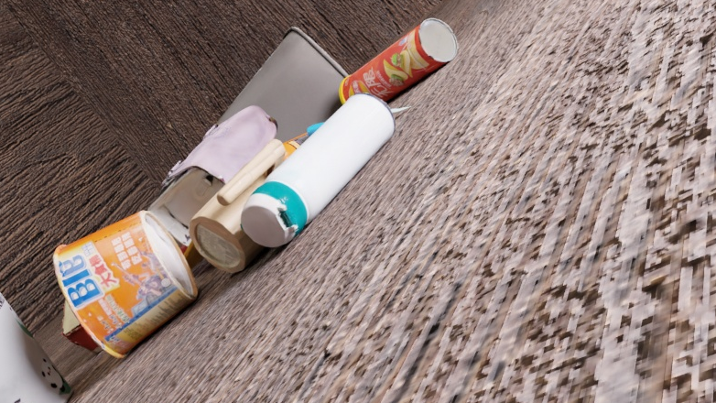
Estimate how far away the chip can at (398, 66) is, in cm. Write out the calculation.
Edges: (341, 104), (449, 25)
Physical size parallel to the image plane ≈ 20.4 cm
Size in pixels = √((449 − 341)² + (104 − 25)²) = 134 px
Focal length ≈ 840 px
Distance from the camera = focal length × physical size ÷ size in pixels = 840 × 20.4 ÷ 134 = 127.9 cm
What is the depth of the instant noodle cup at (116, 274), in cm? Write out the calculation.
Edges: (64, 326), (191, 271)
Physical size parallel to the image plane ≈ 16.1 cm
Size in pixels = √((191 − 64)² + (326 − 271)²) = 138 px
Distance from the camera = focal length × physical size ÷ size in pixels = 840 × 16.1 ÷ 138 = 98.0 cm
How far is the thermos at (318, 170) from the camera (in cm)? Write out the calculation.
Edges: (250, 238), (385, 103)
Physical size parallel to the image plane ≈ 20.4 cm
Size in pixels = √((385 − 250)² + (238 − 103)²) = 191 px
Distance from the camera = focal length × physical size ÷ size in pixels = 840 × 20.4 ÷ 191 = 89.7 cm
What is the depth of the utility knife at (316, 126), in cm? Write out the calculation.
Edges: (305, 130), (410, 106)
Physical size parallel to the image plane ≈ 14.7 cm
Size in pixels = √((410 − 305)² + (130 − 106)²) = 108 px
Distance from the camera = focal length × physical size ÷ size in pixels = 840 × 14.7 ÷ 108 = 114.3 cm
